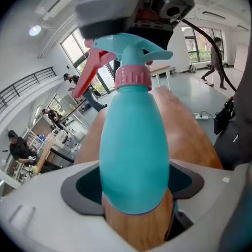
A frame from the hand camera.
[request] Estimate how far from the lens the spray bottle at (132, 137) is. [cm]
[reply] roughly 6.8 centimeters
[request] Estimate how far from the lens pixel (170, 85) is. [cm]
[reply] roughly 103.6 centimeters
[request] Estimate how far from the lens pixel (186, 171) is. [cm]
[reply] roughly 5.9 centimeters
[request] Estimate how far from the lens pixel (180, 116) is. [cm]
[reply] roughly 24.0 centimeters
